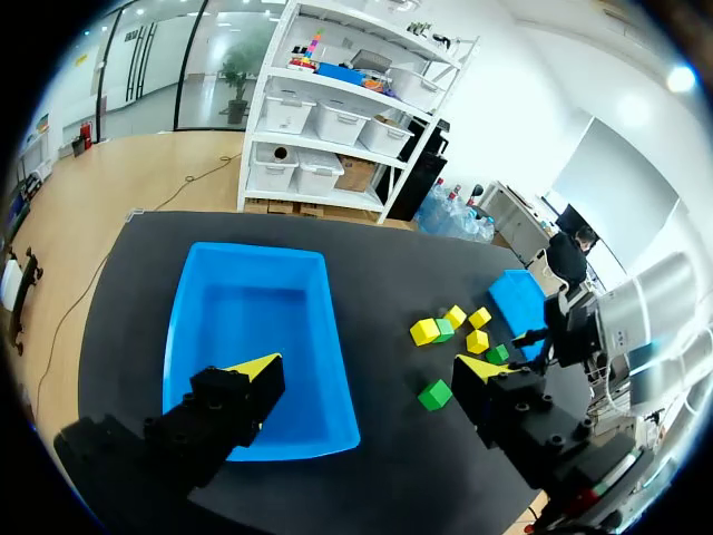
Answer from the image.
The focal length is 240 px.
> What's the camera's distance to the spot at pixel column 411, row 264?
478 mm.
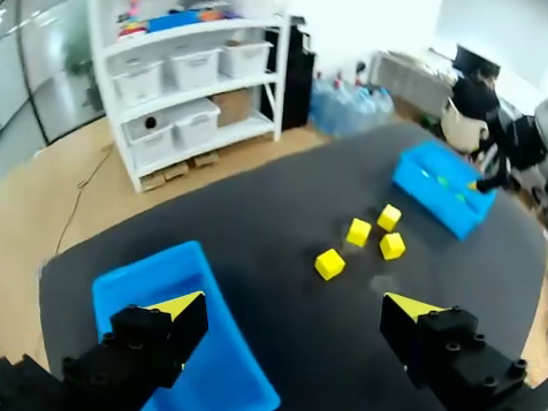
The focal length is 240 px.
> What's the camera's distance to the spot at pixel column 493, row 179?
281 mm.
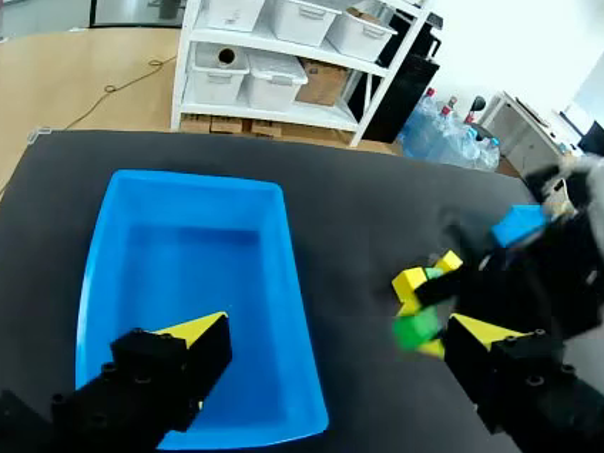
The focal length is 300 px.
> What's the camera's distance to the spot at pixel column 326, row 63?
1460 mm.
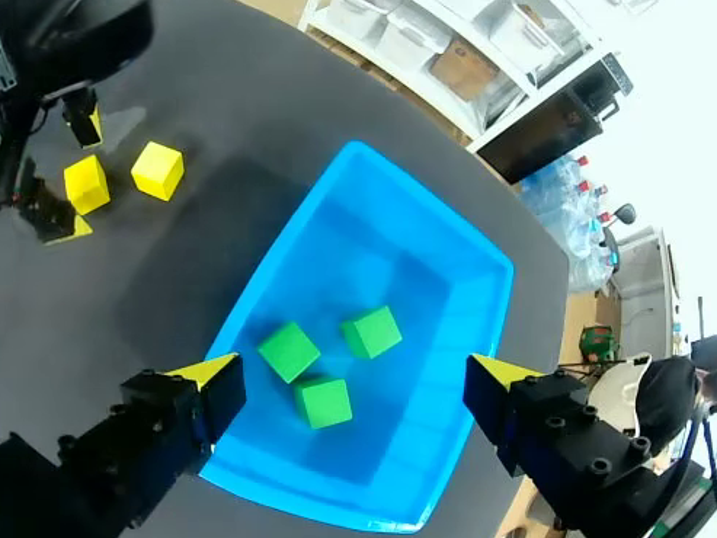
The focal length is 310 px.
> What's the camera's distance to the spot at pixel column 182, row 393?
64 mm.
